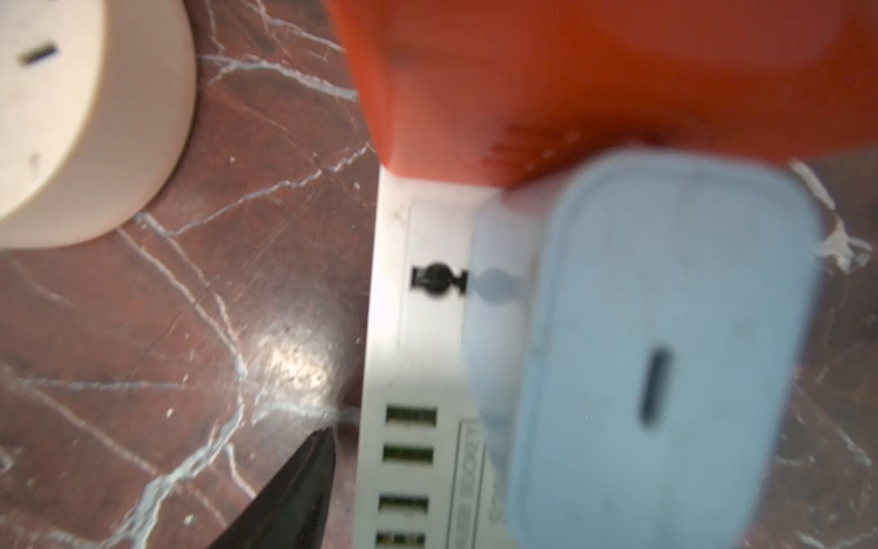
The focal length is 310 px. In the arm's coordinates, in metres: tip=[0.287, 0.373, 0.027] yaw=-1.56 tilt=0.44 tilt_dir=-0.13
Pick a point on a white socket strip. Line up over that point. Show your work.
White socket strip: at (428, 502)
Spot straight below the gripper: (433, 447)
Gap right in the image ≈ -0.003 m
Gap up in the image ≈ -0.004 m
Image right, in the arm's axes = (cos(yaw), sin(yaw)) = (cos(-1.56), sin(-1.56)) = (0.011, -1.000)
Image up, in the arm's axes = (-sin(yaw), cos(yaw)) = (1.000, 0.011)
Move = gap right · image right + gap up · image up = -0.003 · (0.011, -1.000) + (-0.004) · (1.000, 0.011) = (-0.004, 0.003) m
New position = tip + move = (0.287, 0.373) + (-0.004, 0.003) = (0.283, 0.376) m
Length of the move = √((-0.004)² + 0.003²) = 0.005 m
Lined up already (within 0.02 m)? 0.005 < 0.02, so yes
